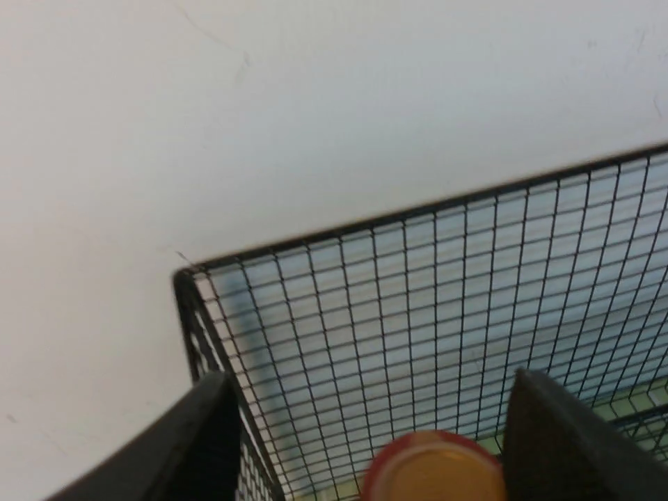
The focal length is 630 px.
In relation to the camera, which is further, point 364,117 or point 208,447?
point 364,117

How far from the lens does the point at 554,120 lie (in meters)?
0.261

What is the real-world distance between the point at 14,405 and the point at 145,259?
101 mm

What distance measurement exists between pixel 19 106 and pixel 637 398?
431 mm

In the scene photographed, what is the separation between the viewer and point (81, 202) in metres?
0.231

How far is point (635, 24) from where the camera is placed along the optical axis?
239mm

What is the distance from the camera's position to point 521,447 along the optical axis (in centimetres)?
10.6

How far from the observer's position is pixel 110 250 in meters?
0.249

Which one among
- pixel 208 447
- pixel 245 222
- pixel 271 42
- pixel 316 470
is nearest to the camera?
pixel 208 447

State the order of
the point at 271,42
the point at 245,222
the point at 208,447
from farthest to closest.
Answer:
the point at 245,222, the point at 271,42, the point at 208,447

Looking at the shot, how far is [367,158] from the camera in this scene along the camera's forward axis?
0.815 ft

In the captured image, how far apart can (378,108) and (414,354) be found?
164 millimetres

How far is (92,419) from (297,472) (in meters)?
0.144

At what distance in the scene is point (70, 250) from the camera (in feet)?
0.800

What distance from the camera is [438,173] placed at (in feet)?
0.865

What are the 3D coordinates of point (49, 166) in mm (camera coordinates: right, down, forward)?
(-96, -28, 218)

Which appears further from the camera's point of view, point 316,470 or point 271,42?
point 316,470

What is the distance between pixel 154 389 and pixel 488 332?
183mm

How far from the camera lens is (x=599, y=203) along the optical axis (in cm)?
30.4

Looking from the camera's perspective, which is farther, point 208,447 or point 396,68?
point 396,68

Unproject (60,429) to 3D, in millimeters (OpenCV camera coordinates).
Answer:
(-131, 86, 308)

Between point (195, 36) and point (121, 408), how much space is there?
0.190 meters

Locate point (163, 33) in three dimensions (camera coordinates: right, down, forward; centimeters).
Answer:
(-5.2, -6.7, 19.7)
